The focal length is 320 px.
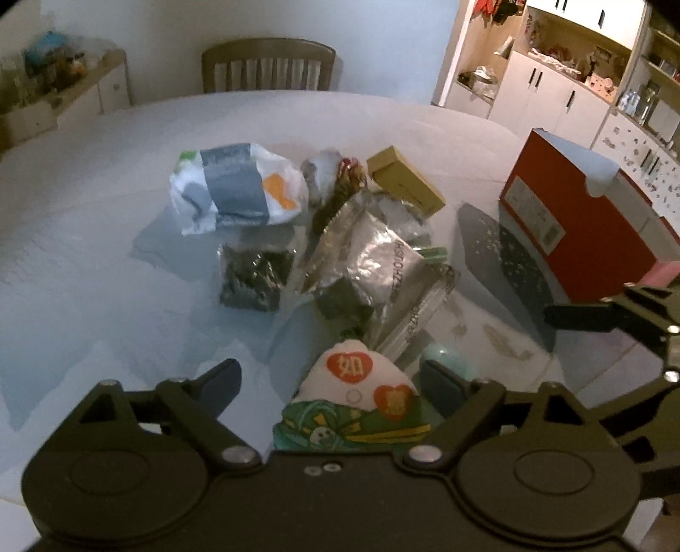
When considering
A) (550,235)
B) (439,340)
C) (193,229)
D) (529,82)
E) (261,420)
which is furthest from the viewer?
(529,82)

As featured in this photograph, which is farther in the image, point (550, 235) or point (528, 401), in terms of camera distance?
point (550, 235)

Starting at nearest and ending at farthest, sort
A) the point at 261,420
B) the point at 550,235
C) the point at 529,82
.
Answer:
the point at 261,420 < the point at 550,235 < the point at 529,82

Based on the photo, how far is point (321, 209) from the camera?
27.2cm

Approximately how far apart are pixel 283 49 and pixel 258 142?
0.798 meters

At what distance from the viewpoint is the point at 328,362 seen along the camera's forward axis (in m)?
0.138

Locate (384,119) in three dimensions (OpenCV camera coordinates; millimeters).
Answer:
(80, -275, 455)

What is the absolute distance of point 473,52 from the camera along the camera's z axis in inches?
85.68

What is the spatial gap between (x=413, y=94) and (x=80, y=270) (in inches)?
56.61

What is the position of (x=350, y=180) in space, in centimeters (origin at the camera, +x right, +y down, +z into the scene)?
(1.3, -9.3, 26.0)

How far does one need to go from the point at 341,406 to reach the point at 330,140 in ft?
1.147

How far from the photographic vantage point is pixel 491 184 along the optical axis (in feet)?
1.256

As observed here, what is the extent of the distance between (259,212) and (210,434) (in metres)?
0.200

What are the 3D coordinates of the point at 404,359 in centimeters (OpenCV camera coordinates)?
(4.6, 4.6, 20.2)

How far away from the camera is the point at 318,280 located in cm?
18.5

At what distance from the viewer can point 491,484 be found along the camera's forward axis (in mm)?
47

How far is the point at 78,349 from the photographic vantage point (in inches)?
6.48

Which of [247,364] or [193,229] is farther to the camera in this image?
[193,229]

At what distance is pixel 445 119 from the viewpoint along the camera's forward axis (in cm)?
51.8

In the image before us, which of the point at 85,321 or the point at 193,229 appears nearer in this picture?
the point at 85,321

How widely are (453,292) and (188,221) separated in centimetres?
22.4

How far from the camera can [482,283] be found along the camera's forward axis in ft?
0.852

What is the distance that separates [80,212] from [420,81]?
1.400 metres
